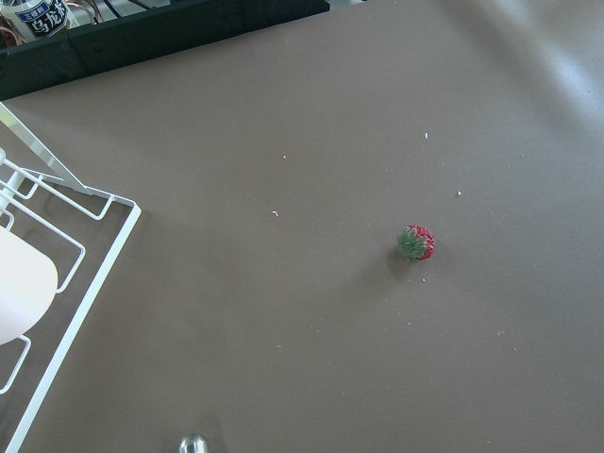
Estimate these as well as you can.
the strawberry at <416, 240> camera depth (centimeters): 37
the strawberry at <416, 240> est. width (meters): 0.03
